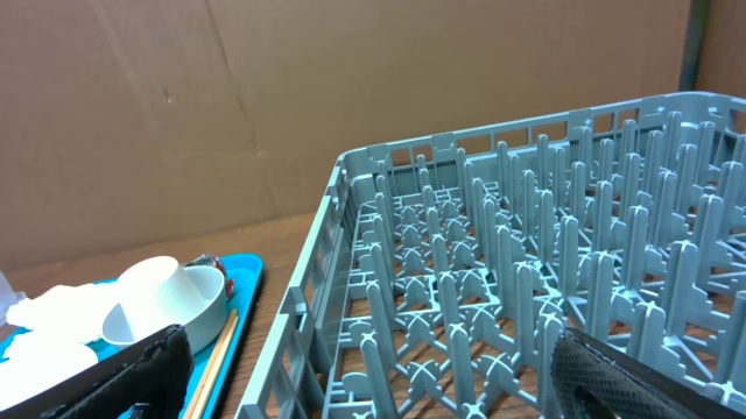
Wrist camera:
The white cup near <161, 300> is on the left or the right of the end effector? Tell me briefly.
With respect to the fingers, the white cup near <161, 300> is located on the left.
Where does the teal plastic tray near <241, 263> sit, left or right, with respect to the gripper? Tell me briefly.
For alignment with the teal plastic tray near <241, 263>, the direction of travel is left.
